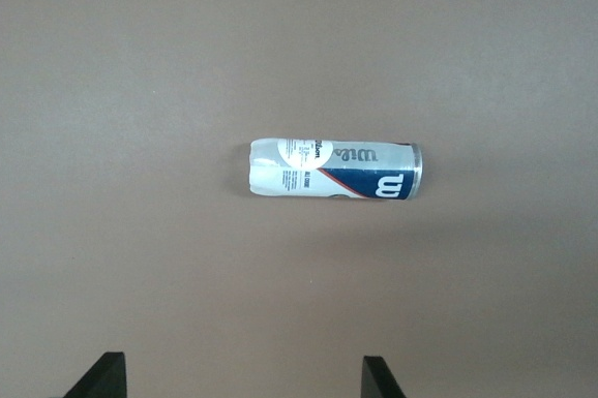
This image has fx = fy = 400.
Where's the can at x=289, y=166 relative to you, gripper frame, all three ways? Round it. -> 3 cm right / 11 cm up / 34 cm forward
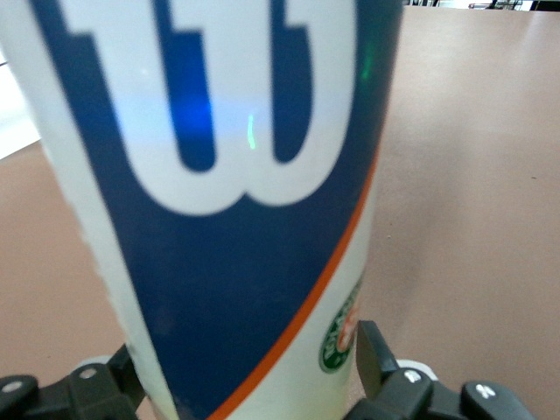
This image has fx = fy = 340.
Where's the can relative to you, gripper frame, all three ways? Round it. -> 0 cm left / 9 cm up / 9 cm back
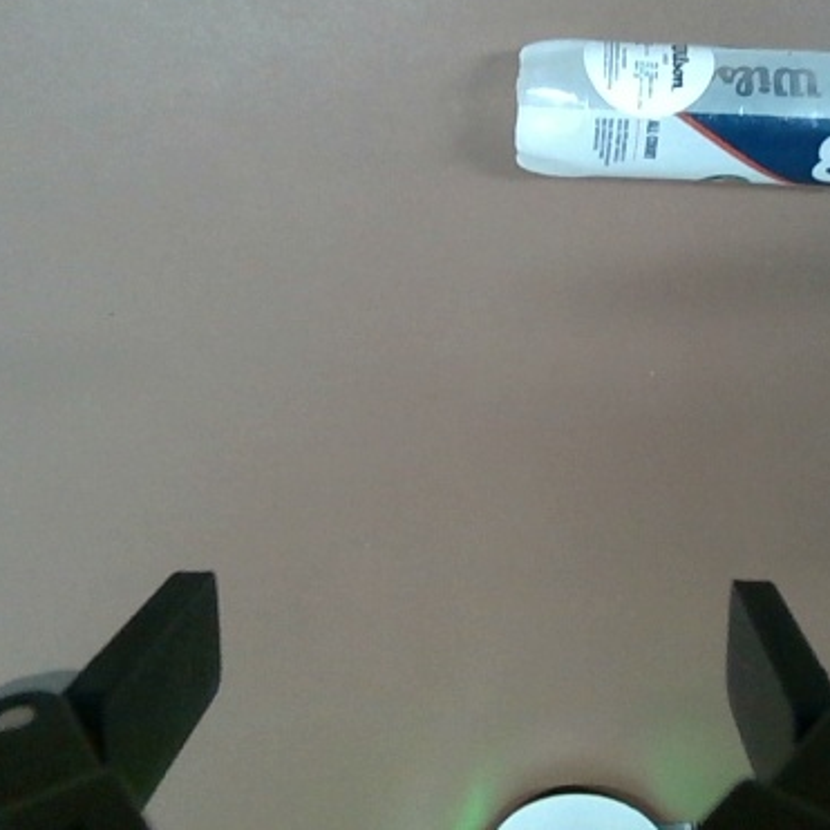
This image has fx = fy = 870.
Where's the can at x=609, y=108 relative to you, gripper frame, all three ways? Round it. -> 5 cm right / 14 cm up / 30 cm forward
